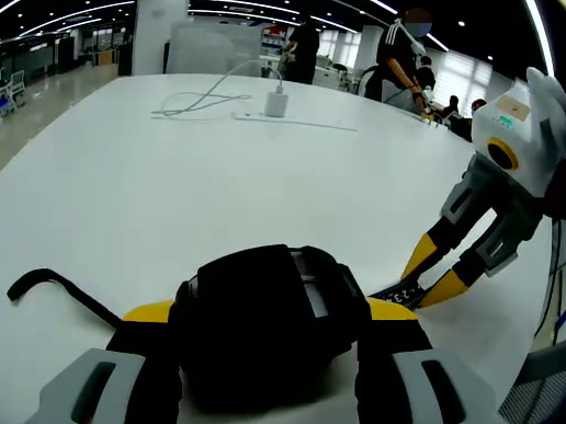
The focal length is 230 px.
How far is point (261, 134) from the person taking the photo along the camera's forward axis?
0.40 metres

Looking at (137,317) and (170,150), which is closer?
(137,317)

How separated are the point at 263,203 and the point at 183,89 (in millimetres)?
565

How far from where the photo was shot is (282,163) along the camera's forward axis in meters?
0.32

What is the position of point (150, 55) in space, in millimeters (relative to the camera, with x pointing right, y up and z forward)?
(-2660, 3113, 3308)

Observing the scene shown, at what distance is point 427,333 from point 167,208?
0.886ft

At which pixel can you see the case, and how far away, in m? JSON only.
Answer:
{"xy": [265, 318], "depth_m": 0.075}

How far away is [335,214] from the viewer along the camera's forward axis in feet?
0.85

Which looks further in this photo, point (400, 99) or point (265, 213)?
point (400, 99)

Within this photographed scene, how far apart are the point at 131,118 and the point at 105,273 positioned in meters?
0.36

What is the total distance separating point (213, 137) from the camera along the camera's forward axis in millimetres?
351

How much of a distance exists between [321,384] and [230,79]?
0.96m

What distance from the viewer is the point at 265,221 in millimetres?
227

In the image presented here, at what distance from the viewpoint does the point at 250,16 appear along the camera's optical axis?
14.706 feet

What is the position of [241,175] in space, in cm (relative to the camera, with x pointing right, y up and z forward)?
(-5.1, 4.4, 28.0)

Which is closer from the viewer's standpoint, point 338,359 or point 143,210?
point 338,359

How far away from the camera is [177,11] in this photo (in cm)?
294.7

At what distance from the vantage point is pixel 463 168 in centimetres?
59.3
